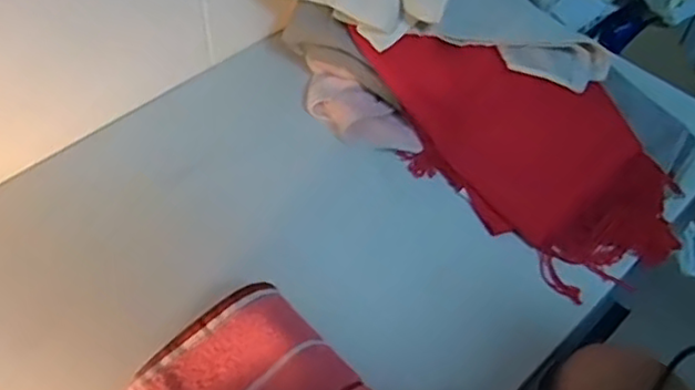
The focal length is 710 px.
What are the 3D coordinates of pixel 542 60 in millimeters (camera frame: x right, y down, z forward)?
(205, -141, 740)

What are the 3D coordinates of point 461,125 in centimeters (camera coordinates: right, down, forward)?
(11.7, -7.1, 72.3)

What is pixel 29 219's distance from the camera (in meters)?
0.67

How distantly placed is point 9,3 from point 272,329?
379mm

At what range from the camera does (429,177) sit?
0.73 m

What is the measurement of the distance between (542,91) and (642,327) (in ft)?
2.12

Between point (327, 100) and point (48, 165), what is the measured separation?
0.29 m

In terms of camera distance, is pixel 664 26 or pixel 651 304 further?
pixel 651 304

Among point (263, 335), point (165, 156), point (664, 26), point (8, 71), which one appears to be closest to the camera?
point (263, 335)

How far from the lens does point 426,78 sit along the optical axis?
2.397 ft

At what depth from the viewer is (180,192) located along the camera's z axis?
0.71 meters

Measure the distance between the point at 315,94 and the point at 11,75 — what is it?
0.30 metres

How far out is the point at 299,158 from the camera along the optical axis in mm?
723

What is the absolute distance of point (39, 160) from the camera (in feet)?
2.31

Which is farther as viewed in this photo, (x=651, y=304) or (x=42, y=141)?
(x=651, y=304)

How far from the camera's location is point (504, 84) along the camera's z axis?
2.409ft

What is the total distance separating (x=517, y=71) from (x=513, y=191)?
134 millimetres

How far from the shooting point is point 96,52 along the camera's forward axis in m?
0.70

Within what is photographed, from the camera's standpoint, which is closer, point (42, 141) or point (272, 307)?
point (272, 307)

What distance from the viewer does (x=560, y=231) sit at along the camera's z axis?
687 mm

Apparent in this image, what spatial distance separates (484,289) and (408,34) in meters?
0.27

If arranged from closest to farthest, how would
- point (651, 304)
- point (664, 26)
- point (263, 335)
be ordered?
1. point (263, 335)
2. point (664, 26)
3. point (651, 304)

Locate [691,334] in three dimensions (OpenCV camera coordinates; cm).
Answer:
(57.8, 23.4, 118.1)
